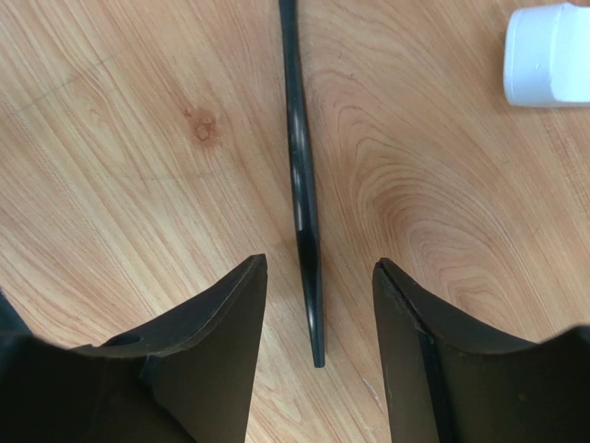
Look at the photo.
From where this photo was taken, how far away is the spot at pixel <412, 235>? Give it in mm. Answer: approximately 157 millimetres
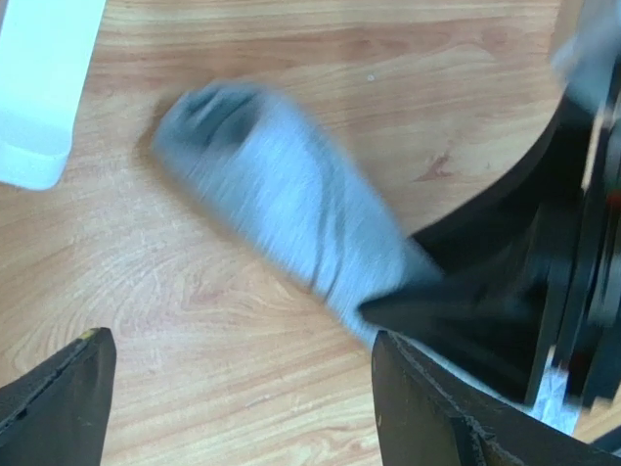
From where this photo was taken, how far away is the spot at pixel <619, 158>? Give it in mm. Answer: approximately 202 millimetres
